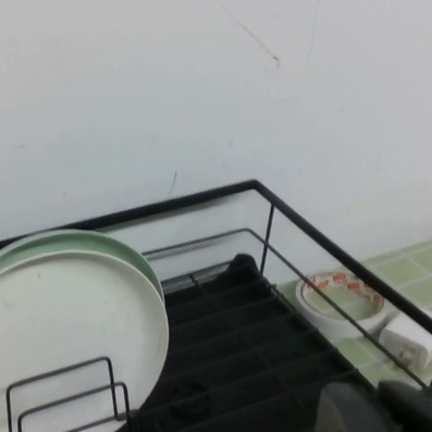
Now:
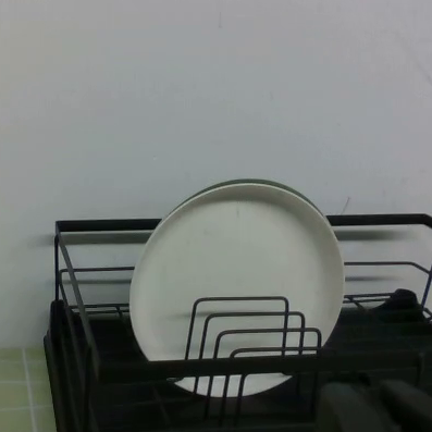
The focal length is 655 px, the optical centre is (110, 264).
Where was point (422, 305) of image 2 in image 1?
[261, 273]
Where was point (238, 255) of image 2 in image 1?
[51, 314]
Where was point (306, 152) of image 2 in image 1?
[117, 155]
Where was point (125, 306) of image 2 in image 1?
out of view
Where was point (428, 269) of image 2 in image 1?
[263, 238]
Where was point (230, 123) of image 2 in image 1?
[22, 143]
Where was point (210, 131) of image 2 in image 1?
[1, 155]
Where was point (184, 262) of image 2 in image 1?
out of view
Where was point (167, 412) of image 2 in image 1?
out of view
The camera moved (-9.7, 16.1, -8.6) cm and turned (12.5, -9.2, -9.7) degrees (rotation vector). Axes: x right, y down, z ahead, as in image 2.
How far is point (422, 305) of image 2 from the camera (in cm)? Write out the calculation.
Same point in image 1: (261, 273)
Lens distortion: small
Corrected for the turn = (261, 273) rotated by (-12.5, 9.2, 9.7) degrees = (367, 460)
Shift in y = 460 - 305 = 155 px
Pixels from centre = 460 - 264 = 196 px
Depth = (focal length · move down - pixels from centre · move ahead) / shift = (655 · 16.1 - 196 · (-8.6)) / 155 = (10545.5 - (-1685.6)) / 155 = 12231.1 / 155 = 78.9 cm
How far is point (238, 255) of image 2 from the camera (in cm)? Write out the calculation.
Same point in image 1: (51, 314)
Lens distortion: small
Corrected for the turn = (51, 314) rotated by (-12.5, 9.2, 9.7) degrees = (136, 460)
Shift in y = 460 - 255 = 205 px
Pixels from centre = 460 - 264 = 196 px
Depth = (focal length · move down - pixels from centre · move ahead) / shift = (655 · 16.1 - 196 · (-8.6)) / 205 = (10545.5 - (-1685.6)) / 205 = 12231.1 / 205 = 59.7 cm
